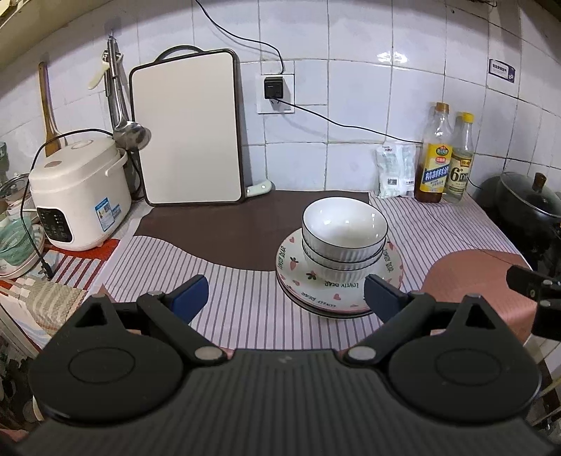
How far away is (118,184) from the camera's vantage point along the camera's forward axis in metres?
0.530

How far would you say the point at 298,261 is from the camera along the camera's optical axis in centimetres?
45.6

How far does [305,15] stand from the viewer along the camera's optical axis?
438 mm

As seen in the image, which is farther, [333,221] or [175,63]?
[175,63]

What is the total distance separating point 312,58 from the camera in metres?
0.502

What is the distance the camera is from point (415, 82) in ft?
1.711

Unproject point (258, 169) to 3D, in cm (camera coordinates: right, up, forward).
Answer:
(-6.8, 13.1, 67.3)

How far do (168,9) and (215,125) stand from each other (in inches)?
12.47

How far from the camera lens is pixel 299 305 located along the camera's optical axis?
1.237 feet

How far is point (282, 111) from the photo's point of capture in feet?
1.898

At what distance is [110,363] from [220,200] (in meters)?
0.612

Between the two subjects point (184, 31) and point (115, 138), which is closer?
point (184, 31)

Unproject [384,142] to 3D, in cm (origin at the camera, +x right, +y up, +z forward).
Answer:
(25.4, 19.8, 62.1)

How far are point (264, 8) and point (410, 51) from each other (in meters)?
0.344

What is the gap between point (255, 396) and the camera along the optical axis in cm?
4.7

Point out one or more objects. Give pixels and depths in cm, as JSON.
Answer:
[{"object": "cutting board", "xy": [187, 130], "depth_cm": 55.6}, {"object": "rice cooker", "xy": [75, 196], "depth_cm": 40.6}]

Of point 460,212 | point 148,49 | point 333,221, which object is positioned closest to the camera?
point 333,221

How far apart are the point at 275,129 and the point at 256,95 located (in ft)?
0.319
